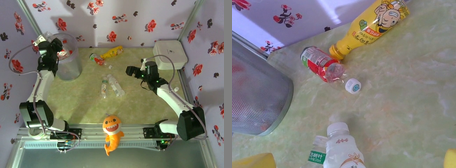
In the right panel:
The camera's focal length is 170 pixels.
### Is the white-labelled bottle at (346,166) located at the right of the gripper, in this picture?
No

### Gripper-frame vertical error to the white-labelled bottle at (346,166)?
13.0 cm down

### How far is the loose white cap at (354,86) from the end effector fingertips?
Approx. 26.2 cm

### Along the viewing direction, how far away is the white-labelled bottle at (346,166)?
Approx. 24.7 cm

